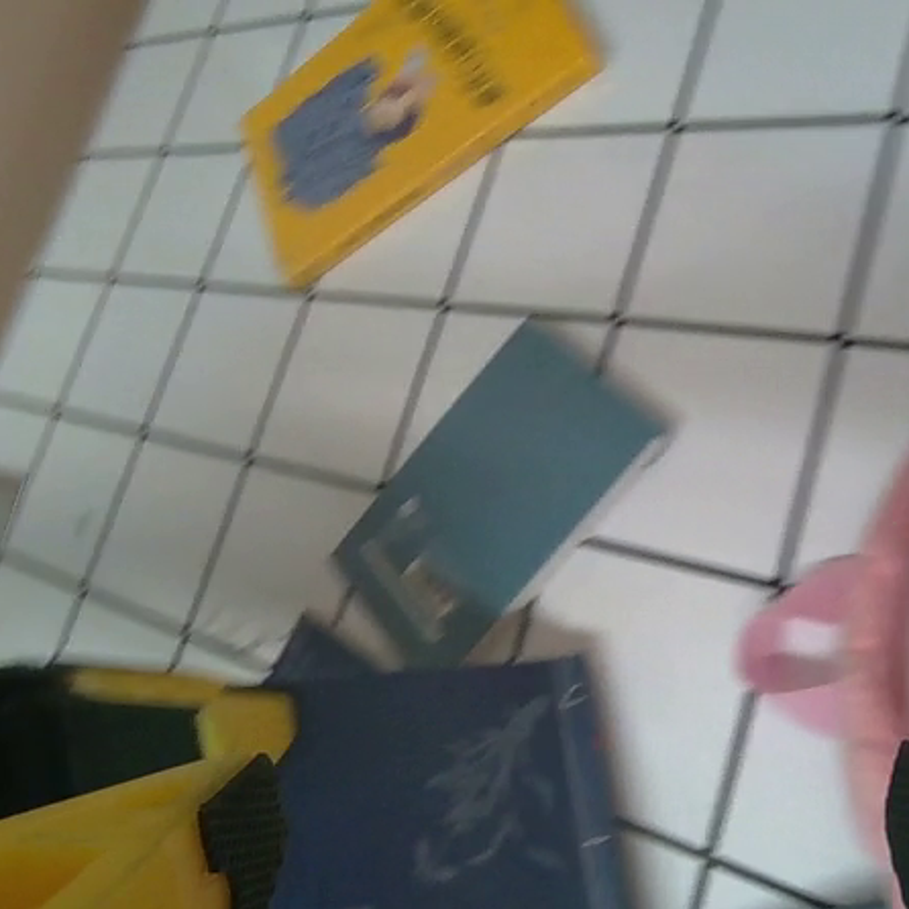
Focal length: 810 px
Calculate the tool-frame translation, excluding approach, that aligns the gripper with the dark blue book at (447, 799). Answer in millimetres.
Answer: Move the gripper 45 mm to the left and 154 mm down.
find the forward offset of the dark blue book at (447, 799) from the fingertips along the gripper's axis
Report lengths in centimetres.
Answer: I'd say 14.2 cm.
